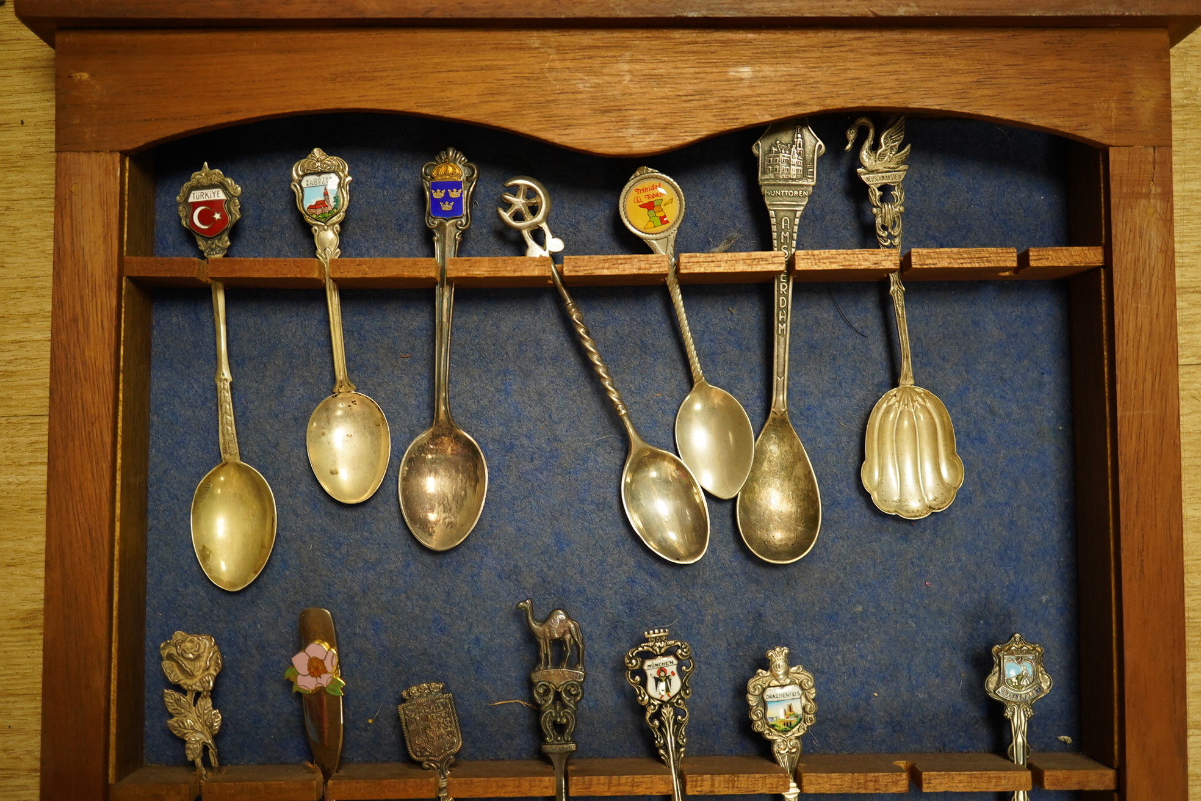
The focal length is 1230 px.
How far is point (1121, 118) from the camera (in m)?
0.325
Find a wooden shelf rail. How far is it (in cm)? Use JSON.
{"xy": [636, 269], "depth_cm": 33.1}
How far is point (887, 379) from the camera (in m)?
0.355
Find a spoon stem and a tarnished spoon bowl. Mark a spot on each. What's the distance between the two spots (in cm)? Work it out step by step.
Spoon stem: pixel (443, 318), depth ≈ 34.6 cm
Tarnished spoon bowl: pixel (780, 496), depth ≈ 34.9 cm
Difference across the image ≈ 10.7 cm
Depth difference = 34.9 − 34.6 = 0.3 cm
Distance = √(difference across the image² + depth difference²) = √(10.7² + 0.3²) = 10.7 cm
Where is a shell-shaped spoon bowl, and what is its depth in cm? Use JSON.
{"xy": [910, 454], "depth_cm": 35.0}
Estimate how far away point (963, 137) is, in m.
0.359
